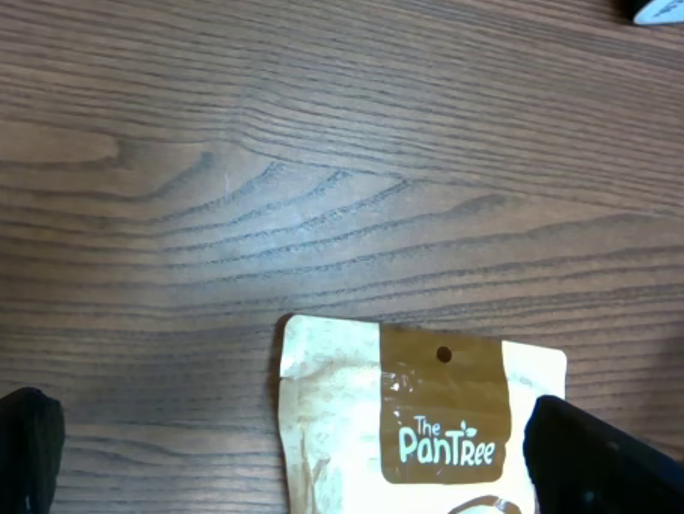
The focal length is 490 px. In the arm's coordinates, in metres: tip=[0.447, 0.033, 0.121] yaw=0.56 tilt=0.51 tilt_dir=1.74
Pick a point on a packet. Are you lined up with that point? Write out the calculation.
Packet: at (406, 401)
Going straight down, the gripper lands at: (227, 320)
Gap right in the picture ~ 0.076 m
Gap up in the picture ~ -0.033 m
Picture right, in the arm's axes = (cos(yaw), sin(yaw)) = (cos(0.56), sin(0.56)) = (0.847, 0.531)
Picture up, in the arm's axes = (-sin(yaw), cos(yaw)) = (-0.531, 0.847)
Move = gap right * picture right + gap up * picture up = 0.076 * (0.847, 0.531) + (-0.033) * (-0.531, 0.847) = (0.082, 0.012) m
New position = tip + move = (0.447, 0.033) + (0.082, 0.012) = (0.529, 0.045) m
Distance to move = sqrt(0.082**2 + 0.012**2) = 0.083 m
Lined up (within 0.02 m)? 0.083 >= 0.02, so no
